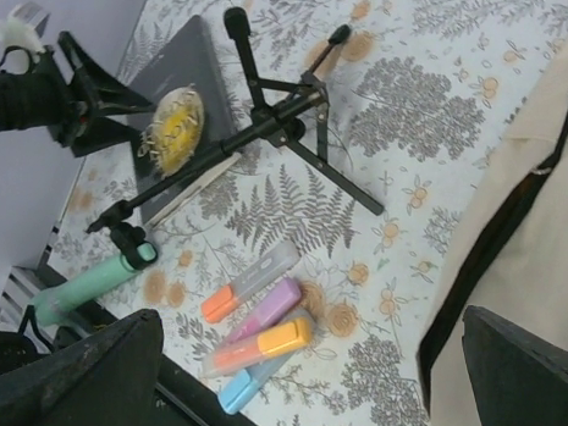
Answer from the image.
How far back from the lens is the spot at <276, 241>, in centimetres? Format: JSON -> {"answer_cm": 49.2}
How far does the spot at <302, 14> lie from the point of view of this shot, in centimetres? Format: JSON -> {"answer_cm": 55.7}
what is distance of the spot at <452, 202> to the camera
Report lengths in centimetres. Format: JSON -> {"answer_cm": 38.8}
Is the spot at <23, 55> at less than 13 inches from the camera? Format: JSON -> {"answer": false}
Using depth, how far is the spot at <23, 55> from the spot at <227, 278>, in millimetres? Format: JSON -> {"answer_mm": 320}
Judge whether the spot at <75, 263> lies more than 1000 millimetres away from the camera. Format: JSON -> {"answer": false}
